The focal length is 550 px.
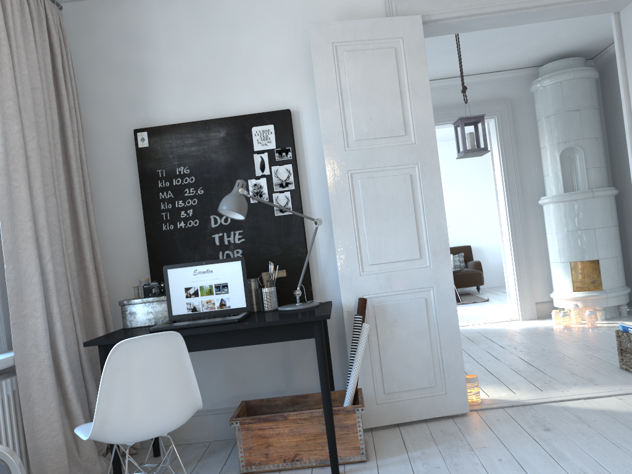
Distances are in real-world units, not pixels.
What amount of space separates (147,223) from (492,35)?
360cm

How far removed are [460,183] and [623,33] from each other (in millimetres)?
6824

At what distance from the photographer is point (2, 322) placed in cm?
264

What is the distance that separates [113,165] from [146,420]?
6.01ft

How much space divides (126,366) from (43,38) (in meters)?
2.00

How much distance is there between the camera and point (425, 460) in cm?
260

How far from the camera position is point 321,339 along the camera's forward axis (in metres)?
2.54

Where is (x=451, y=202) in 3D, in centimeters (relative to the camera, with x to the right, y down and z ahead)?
(252, -84, 1019)

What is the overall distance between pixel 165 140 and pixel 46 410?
1615 millimetres

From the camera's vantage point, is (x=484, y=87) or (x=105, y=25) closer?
(x=105, y=25)

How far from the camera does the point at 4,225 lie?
7.98 feet

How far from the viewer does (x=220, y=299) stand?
9.59ft

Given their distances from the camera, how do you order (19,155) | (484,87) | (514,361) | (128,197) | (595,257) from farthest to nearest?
(484,87), (595,257), (514,361), (128,197), (19,155)

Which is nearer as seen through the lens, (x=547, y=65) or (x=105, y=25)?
(x=105, y=25)

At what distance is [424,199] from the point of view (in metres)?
3.17

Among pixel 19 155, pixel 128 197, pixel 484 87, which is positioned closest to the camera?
pixel 19 155

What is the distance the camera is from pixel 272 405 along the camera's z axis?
9.79ft

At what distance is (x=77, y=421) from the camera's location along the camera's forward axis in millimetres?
2660

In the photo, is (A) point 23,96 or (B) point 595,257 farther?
(B) point 595,257

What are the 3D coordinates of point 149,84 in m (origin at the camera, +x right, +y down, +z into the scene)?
(-1.02, -0.99, 3.33)

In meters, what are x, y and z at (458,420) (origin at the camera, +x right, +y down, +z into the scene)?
(0.81, 0.99, 3.12)

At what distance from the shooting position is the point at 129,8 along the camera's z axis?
3.34 meters

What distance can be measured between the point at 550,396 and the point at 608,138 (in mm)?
4014
